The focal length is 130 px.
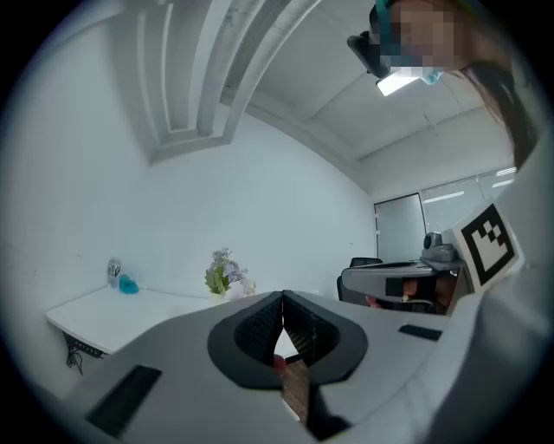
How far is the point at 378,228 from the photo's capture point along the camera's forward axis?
6.942 feet

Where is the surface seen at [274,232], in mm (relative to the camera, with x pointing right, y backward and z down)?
(-42, -1097, 73)

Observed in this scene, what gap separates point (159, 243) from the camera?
25.97 inches

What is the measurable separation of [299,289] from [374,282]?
45.49 inches

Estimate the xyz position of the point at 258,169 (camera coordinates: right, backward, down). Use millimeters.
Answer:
(-193, -1115, -492)

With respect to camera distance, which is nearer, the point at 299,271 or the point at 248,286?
the point at 248,286

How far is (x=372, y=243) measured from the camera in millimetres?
2042

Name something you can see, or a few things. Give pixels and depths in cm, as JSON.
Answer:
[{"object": "lilac flowers", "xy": [221, 270], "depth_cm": 40.8}]

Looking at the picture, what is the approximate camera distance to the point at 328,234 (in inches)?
56.74

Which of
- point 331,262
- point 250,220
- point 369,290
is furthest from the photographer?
point 331,262

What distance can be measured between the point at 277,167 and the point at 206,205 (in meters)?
0.751

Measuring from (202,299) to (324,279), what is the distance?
115.1 cm

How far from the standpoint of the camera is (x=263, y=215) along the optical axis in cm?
107.0

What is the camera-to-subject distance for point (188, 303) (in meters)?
0.598

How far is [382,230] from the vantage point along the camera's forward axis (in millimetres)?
2056

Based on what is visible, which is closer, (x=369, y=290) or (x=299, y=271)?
(x=369, y=290)

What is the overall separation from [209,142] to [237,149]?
25.4 cm

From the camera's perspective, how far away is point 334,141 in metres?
2.163
